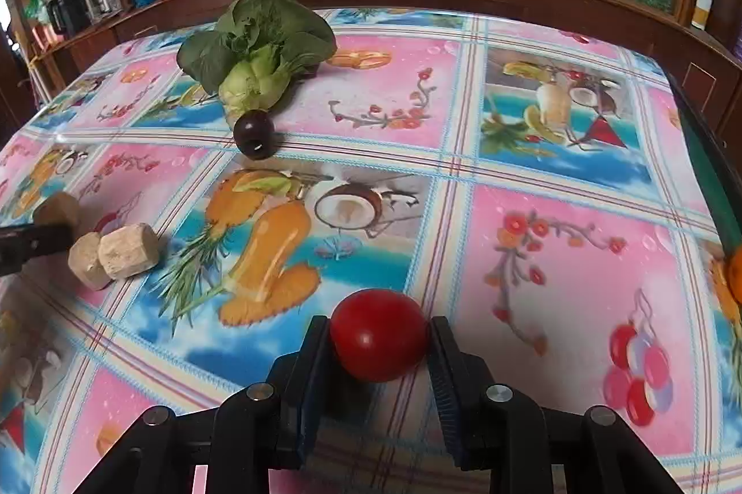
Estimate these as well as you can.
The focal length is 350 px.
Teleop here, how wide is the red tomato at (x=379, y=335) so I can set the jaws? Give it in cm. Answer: That'd be about 2.9 cm.
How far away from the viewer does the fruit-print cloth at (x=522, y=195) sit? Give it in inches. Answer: About 6.7 in.
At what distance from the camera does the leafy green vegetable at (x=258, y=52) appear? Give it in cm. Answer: Depth: 20.6 cm.
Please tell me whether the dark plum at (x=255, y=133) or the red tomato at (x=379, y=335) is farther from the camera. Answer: The dark plum is further away.
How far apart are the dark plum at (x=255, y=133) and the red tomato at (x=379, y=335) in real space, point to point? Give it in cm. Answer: It comes to 13.8 cm.
